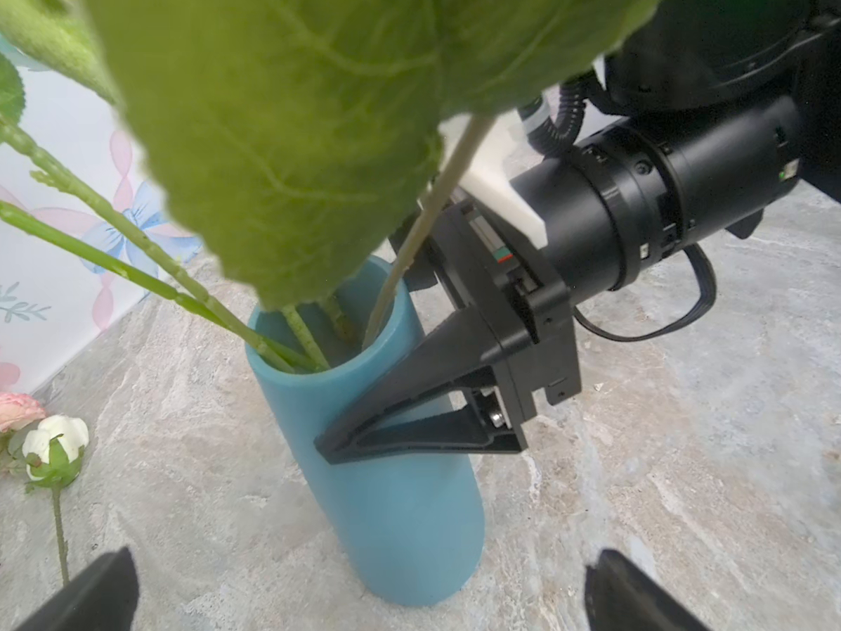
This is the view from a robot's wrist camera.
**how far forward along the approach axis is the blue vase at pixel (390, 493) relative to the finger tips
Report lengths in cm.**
9.9

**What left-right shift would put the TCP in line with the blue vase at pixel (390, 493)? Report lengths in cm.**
right 1.7

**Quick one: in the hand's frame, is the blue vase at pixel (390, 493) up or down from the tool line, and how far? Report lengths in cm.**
down 8.5

